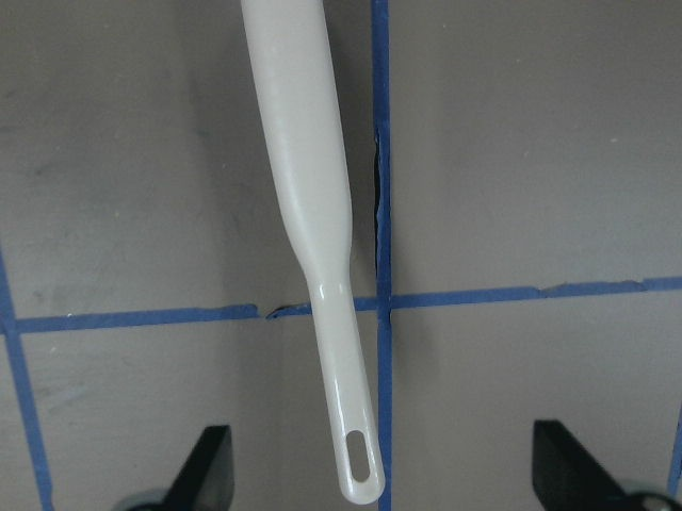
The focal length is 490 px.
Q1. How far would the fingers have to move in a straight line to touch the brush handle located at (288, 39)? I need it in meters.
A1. around 0.182 meters

